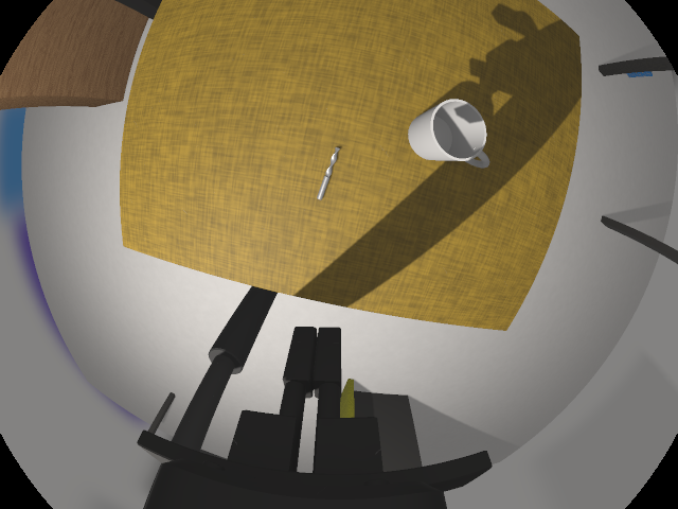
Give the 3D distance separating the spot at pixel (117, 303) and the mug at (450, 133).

roughly 2.505 metres

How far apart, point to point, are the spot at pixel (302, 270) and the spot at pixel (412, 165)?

roughly 0.246 metres

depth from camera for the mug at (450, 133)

roughly 0.303 metres

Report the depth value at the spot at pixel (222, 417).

roughly 1.944 metres

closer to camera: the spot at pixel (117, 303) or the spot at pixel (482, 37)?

the spot at pixel (482, 37)

